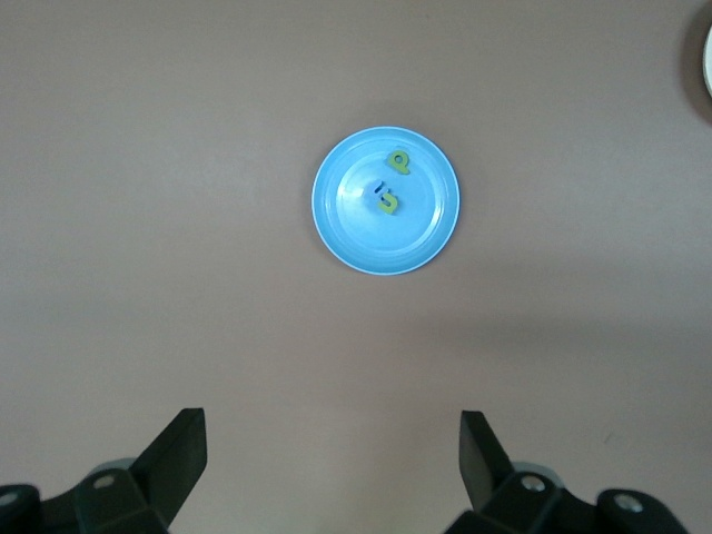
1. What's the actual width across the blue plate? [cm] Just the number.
20.0
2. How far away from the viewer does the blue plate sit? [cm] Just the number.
59.0
